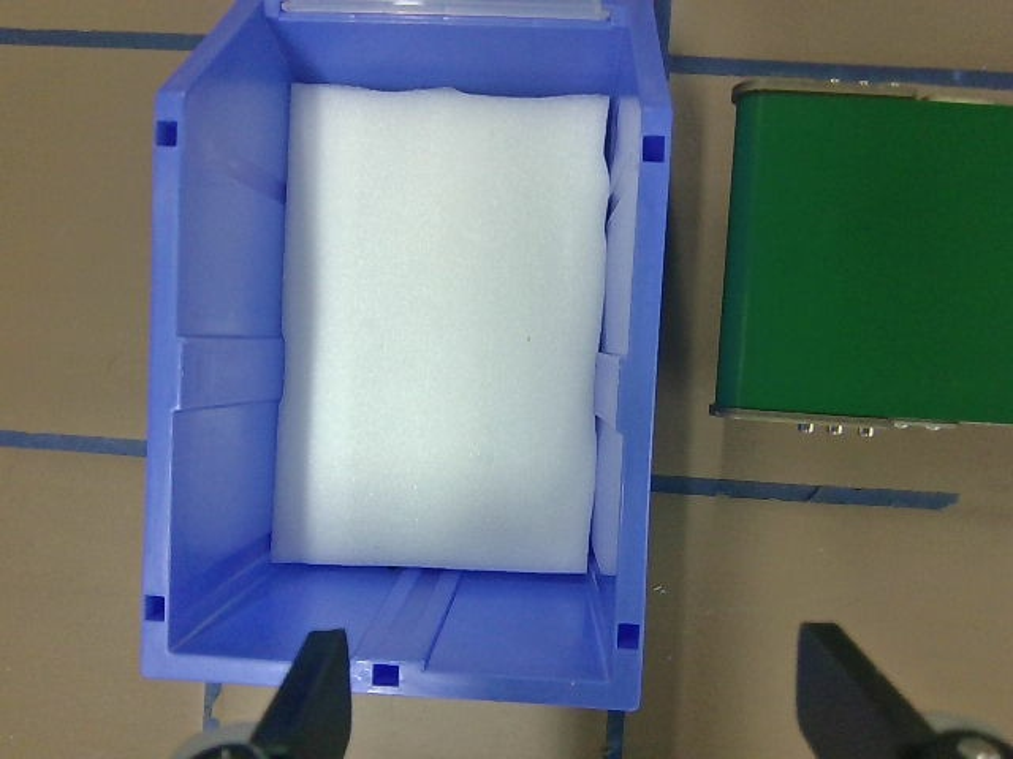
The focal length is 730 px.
Actual length of the white foam located at (445, 245), please. Measure in cm.
24.8 cm
